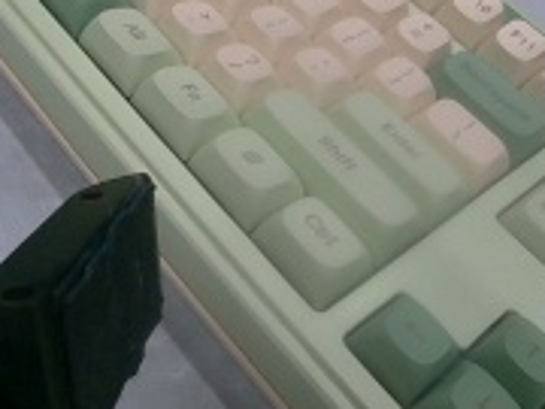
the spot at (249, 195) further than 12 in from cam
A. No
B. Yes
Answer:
A. No
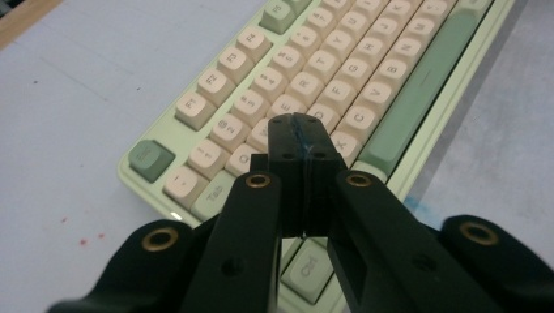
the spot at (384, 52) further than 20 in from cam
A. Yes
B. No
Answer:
B. No
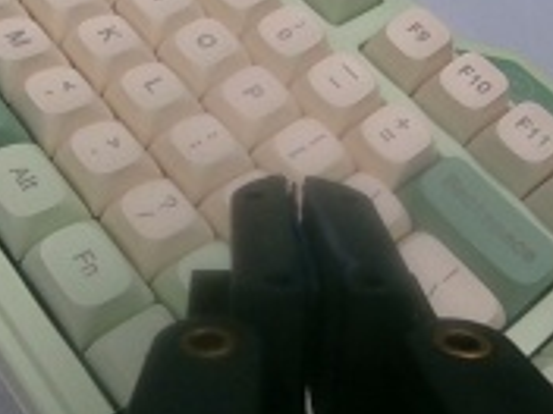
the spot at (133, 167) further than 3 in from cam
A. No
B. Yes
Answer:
B. Yes
